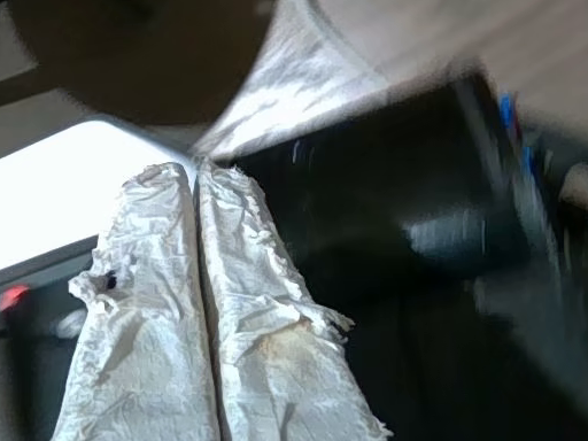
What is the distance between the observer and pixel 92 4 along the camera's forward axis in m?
0.90

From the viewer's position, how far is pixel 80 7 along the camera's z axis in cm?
89.9

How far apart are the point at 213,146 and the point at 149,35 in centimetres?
16.0

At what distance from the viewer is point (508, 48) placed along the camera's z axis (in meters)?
0.80

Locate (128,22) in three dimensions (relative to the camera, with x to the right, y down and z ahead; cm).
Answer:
(-20.2, -24.2, 88.2)

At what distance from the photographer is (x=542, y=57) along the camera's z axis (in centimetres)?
79.0

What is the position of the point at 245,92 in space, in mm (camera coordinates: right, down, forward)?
(-58, -146, 850)

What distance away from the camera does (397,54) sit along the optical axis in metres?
0.82

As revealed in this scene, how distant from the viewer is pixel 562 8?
778 millimetres

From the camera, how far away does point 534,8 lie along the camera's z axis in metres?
0.79

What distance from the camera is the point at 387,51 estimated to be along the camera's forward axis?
820 mm

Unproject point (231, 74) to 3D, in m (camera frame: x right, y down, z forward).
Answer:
(-0.074, -0.168, 0.854)

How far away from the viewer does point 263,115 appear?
846mm

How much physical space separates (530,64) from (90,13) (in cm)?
50.1
